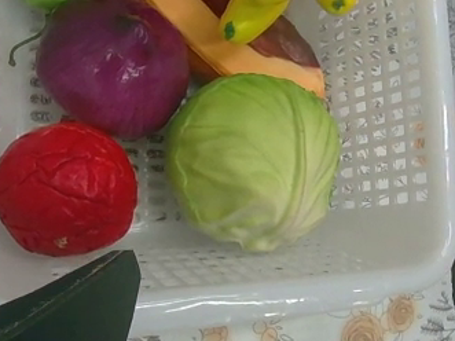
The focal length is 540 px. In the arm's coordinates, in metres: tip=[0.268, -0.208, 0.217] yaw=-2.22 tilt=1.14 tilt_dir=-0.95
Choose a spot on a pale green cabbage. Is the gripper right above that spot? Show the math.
Pale green cabbage: pixel (252, 150)
Where the gripper would land: (166, 275)
Gap right in the image ≈ 0.039 m
Gap up in the image ≈ 0.061 m
Image right, in the arm's axes = (cos(yaw), sin(yaw)) = (cos(-2.22), sin(-2.22)) = (-0.605, -0.797)
Image up, in the arm's axes = (-sin(yaw), cos(yaw)) = (0.797, -0.605)
Move = gap right × image right + gap up × image up = 0.039 × (-0.605, -0.797) + 0.061 × (0.797, -0.605) = (0.025, -0.068) m
Target = tip + move = (0.268, -0.208) + (0.025, -0.068) = (0.293, -0.276) m
Distance to move = √(0.025² + (-0.068)²) = 0.072 m
Lined up (within 0.02 m)? 0.072 ≥ 0.02, so no
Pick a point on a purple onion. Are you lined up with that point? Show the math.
Purple onion: pixel (112, 57)
Where the gripper would land: (166, 275)
Gap right in the image ≈ -0.026 m
Gap up in the image ≈ 0.103 m
Image right, in the arm's axes = (cos(yaw), sin(yaw)) = (cos(-2.22), sin(-2.22)) = (-0.605, -0.797)
Image up, in the arm's axes = (-sin(yaw), cos(yaw)) = (0.797, -0.605)
Move = gap right × image right + gap up × image up = -0.026 × (-0.605, -0.797) + 0.103 × (0.797, -0.605) = (0.098, -0.042) m
Target = tip + move = (0.268, -0.208) + (0.098, -0.042) = (0.366, -0.250) m
Distance to move = √(0.098² + (-0.042)²) = 0.107 m
Lined up (within 0.02 m)? 0.107 ≥ 0.02, so no
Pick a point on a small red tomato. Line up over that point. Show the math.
Small red tomato: pixel (63, 182)
Where the gripper would land: (166, 275)
Gap right in the image ≈ -0.043 m
Gap up in the image ≈ 0.040 m
Image right, in the arm's axes = (cos(yaw), sin(yaw)) = (cos(-2.22), sin(-2.22)) = (-0.605, -0.797)
Image up, in the arm's axes = (-sin(yaw), cos(yaw)) = (0.797, -0.605)
Move = gap right × image right + gap up × image up = -0.043 × (-0.605, -0.797) + 0.040 × (0.797, -0.605) = (0.058, 0.010) m
Target = tip + move = (0.268, -0.208) + (0.058, 0.010) = (0.326, -0.198) m
Distance to move = √(0.058² + 0.010²) = 0.059 m
Lined up to begin with (within 0.02 m)? 0.059 ≥ 0.02, so no
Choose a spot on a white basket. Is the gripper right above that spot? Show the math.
White basket: pixel (386, 242)
Where the gripper would land: (166, 275)
Gap right in the image ≈ 0.136 m
Gap up in the image ≈ 0.022 m
Image right, in the arm's axes = (cos(yaw), sin(yaw)) = (cos(-2.22), sin(-2.22)) = (-0.605, -0.797)
Image up, in the arm's axes = (-sin(yaw), cos(yaw)) = (0.797, -0.605)
Move = gap right × image right + gap up × image up = 0.136 × (-0.605, -0.797) + 0.022 × (0.797, -0.605) = (-0.065, -0.122) m
Target = tip + move = (0.268, -0.208) + (-0.065, -0.122) = (0.203, -0.330) m
Distance to move = √((-0.065)² + (-0.122)²) = 0.138 m
Lined up (within 0.02 m)? 0.138 ≥ 0.02, so no
